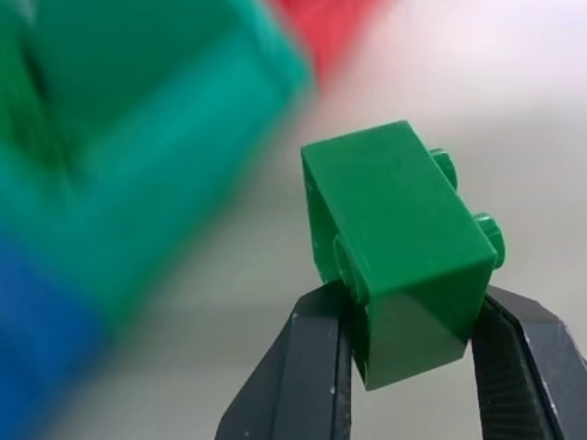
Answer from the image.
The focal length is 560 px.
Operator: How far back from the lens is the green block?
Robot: 3.2 inches
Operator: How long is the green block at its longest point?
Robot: 1.7 inches
